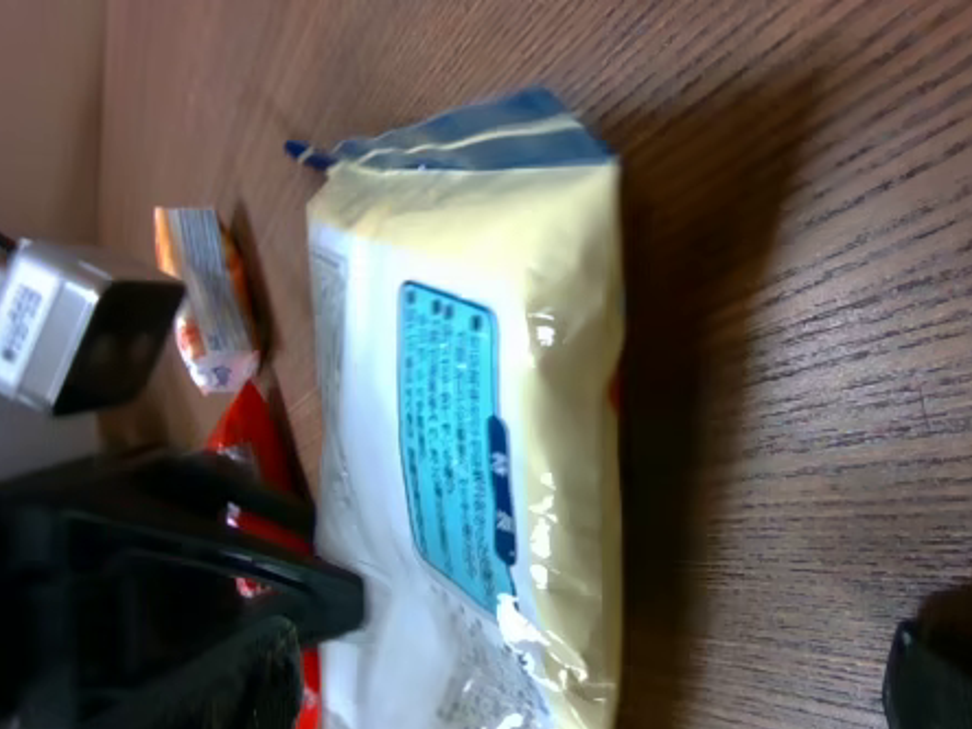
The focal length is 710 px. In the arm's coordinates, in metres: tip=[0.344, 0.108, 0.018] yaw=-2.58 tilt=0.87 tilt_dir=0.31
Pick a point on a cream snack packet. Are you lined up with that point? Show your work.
Cream snack packet: pixel (463, 206)
Where the gripper would land if lowered straight down: (753, 572)
Offset right in the picture ≈ -0.054 m
Offset up in the picture ≈ 0.059 m
Picture right, in the arm's axes = (cos(yaw), sin(yaw)) = (cos(-2.58), sin(-2.58)) = (-0.846, -0.533)
Picture up, in the arm's axes = (-sin(yaw), cos(yaw)) = (0.533, -0.846)
Move = offset right * picture right + offset up * picture up = -0.054 * (-0.846, -0.533) + 0.059 * (0.533, -0.846) = (0.077, -0.021) m
New position = tip + move = (0.344, 0.108) + (0.077, -0.021) = (0.421, 0.087) m
Distance to move = sqrt(0.077^2 + (-0.021)^2) = 0.080 m
Lined up (within 0.02 m)? 0.080 >= 0.02, so no
